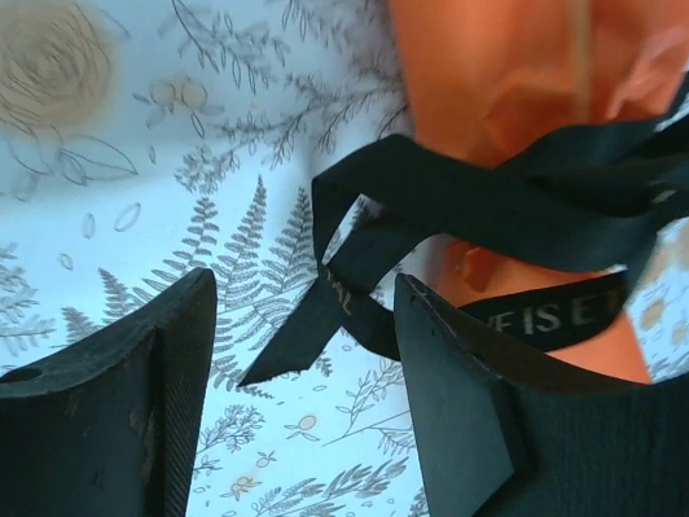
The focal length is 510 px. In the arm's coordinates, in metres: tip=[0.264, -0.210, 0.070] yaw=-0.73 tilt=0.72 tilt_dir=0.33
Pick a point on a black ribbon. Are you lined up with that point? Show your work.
Black ribbon: at (512, 197)
Spot straight below the gripper: (247, 230)
Offset right in the picture: about 0.057 m
Offset up in the picture: about 0.024 m
Picture right, in the arm's axes = (cos(yaw), sin(yaw)) = (cos(-0.73), sin(-0.73)) = (0.745, -0.667)
Picture up, in the arm's axes = (-sin(yaw), cos(yaw)) = (0.667, 0.745)
Move = offset right * picture right + offset up * picture up = 0.057 * (0.745, -0.667) + 0.024 * (0.667, 0.745) = (0.058, -0.020) m
Target = tip + move = (0.264, -0.210) + (0.058, -0.020) = (0.322, -0.230) m
Distance to move = sqrt(0.058^2 + (-0.020)^2) = 0.061 m
Lined up (within 0.02 m)? 0.061 >= 0.02, so no
